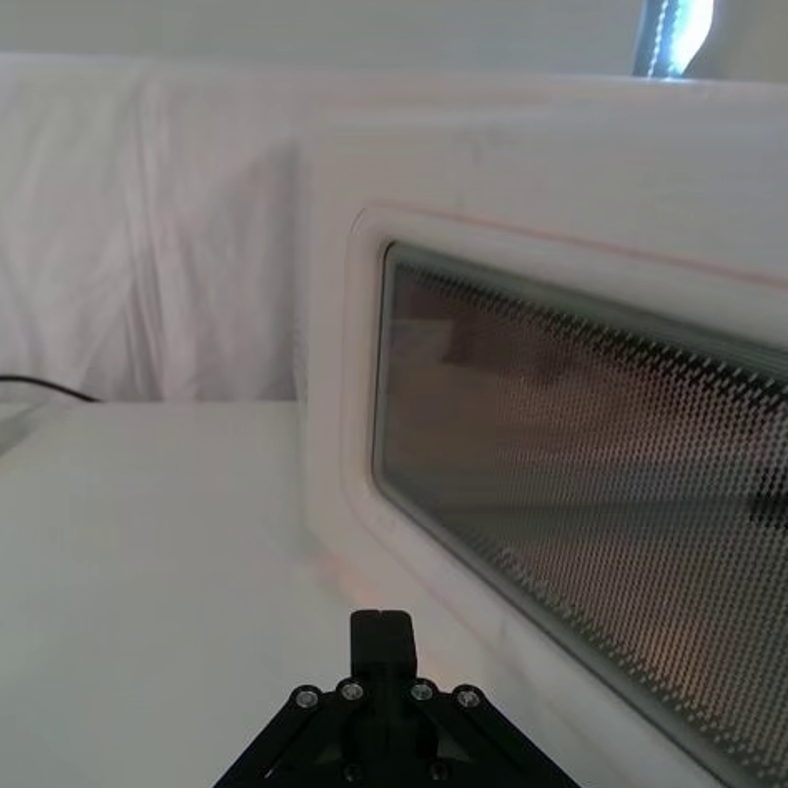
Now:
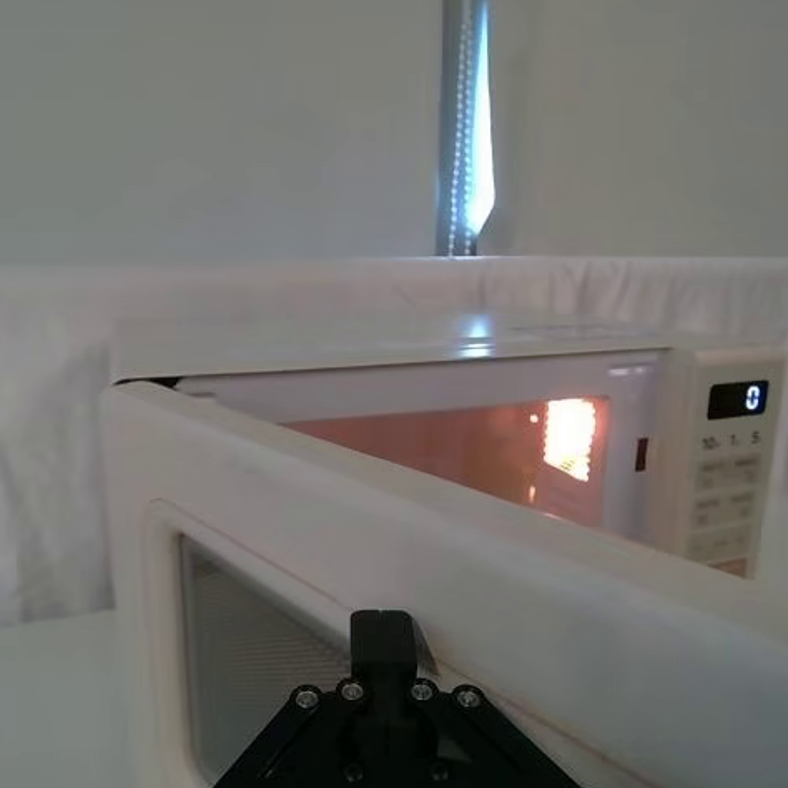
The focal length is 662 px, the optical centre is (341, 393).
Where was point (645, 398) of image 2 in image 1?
out of view
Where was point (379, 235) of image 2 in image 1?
[569, 65]
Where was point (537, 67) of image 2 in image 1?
out of view
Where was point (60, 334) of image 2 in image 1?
[247, 132]
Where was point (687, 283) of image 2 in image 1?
out of view
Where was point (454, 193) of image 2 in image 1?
[662, 19]
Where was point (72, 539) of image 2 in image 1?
[244, 337]
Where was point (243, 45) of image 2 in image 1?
out of view
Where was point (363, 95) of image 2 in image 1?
out of view
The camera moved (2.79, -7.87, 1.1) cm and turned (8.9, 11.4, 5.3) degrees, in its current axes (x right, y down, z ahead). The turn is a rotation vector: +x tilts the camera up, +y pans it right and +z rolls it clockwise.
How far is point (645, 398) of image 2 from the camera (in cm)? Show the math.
Same point in image 1: out of view, so can't triangulate
Estimated depth ≈ 40.2 cm
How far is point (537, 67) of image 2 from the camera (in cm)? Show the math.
Same point in image 1: out of view, so can't triangulate
Estimated depth ≈ 94.3 cm
